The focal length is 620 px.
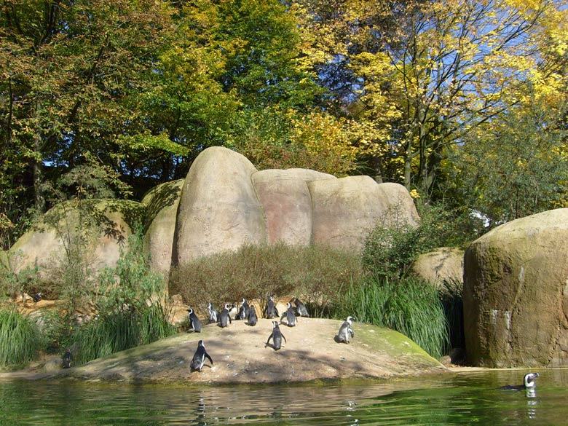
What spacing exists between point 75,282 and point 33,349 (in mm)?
1783

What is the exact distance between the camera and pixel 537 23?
2564cm

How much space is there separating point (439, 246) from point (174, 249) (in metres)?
7.64

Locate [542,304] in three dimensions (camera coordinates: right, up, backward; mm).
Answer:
(4757, -1686, -11422)

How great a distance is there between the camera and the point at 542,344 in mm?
11422

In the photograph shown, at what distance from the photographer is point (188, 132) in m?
23.2

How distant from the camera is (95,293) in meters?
14.7

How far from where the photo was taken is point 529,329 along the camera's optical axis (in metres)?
11.5

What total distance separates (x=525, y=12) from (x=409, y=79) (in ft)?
18.1

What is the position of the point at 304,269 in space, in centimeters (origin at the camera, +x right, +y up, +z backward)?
(51, -137, -1522)

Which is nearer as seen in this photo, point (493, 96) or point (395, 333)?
point (395, 333)

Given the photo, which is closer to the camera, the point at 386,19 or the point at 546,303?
the point at 546,303

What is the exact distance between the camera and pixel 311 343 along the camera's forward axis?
11016 millimetres

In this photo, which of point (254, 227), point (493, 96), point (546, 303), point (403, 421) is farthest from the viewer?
point (493, 96)

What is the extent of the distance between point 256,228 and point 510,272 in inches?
331

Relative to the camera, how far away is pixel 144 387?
9.66 m

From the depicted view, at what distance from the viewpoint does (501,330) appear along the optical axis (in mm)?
11805

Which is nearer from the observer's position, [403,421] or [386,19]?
[403,421]

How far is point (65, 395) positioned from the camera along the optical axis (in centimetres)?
884

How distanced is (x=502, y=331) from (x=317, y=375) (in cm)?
414

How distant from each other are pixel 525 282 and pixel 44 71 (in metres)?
15.3

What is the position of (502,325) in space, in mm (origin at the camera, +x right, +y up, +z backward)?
(4142, -2144, -11805)

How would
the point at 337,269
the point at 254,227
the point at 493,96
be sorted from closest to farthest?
the point at 337,269
the point at 254,227
the point at 493,96
